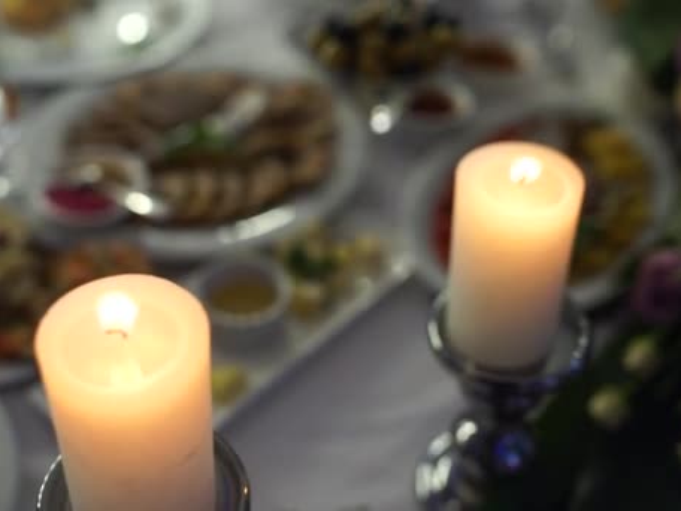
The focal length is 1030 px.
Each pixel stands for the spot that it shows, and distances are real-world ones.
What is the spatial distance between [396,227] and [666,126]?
374 millimetres

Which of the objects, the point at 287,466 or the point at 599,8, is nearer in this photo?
the point at 287,466

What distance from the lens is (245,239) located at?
107 cm

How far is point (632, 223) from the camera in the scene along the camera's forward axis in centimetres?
110

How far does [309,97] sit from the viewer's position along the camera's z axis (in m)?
1.26

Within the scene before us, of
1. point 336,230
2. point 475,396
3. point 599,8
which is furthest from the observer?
point 599,8

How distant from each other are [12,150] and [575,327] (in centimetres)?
75

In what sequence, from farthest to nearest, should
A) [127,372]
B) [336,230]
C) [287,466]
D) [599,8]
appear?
[599,8], [336,230], [287,466], [127,372]

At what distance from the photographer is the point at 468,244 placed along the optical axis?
2.12 ft

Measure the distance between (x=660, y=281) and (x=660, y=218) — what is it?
23 cm

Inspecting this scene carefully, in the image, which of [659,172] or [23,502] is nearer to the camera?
[23,502]

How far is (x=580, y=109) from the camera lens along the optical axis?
126 cm

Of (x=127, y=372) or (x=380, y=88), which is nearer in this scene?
(x=127, y=372)

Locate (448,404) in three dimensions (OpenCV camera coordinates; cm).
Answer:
(10, 14, 95)

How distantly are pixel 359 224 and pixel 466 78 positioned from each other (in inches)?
11.9

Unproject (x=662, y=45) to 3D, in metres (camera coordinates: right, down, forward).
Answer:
(0.36, -0.24, 1.17)

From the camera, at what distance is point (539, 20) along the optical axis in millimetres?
1437

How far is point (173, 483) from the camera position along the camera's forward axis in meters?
0.50

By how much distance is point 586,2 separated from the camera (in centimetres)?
148

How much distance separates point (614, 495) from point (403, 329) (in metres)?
0.26

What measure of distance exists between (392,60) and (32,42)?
1.62 feet

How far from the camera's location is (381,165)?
1209 mm

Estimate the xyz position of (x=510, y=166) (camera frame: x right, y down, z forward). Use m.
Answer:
(0.10, -0.05, 0.63)
